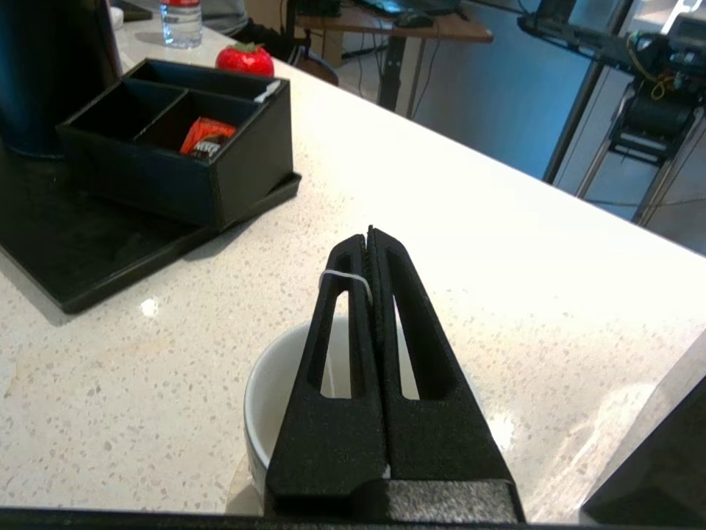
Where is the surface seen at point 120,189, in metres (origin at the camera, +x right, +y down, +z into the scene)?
(-0.197, -0.064, 0.388)

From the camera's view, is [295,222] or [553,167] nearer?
[295,222]

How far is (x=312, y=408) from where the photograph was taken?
0.079 meters

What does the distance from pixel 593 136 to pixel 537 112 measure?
17.7 centimetres

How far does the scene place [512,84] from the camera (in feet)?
4.983

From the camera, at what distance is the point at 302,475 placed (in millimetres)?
69

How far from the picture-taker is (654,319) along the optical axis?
369mm

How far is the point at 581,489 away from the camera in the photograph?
0.850 ft

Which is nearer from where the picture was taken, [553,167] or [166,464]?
[166,464]

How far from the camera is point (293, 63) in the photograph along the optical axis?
1327 millimetres

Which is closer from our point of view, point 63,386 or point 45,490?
point 45,490

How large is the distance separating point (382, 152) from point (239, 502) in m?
0.409

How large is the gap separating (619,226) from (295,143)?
349 millimetres

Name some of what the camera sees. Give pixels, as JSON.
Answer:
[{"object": "thin white string", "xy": [343, 274]}]

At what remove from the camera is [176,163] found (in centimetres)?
34.5

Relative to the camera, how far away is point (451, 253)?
0.410 meters

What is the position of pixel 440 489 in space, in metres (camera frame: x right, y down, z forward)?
(0.012, 0.031, 0.065)

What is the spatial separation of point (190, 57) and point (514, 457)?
721 mm
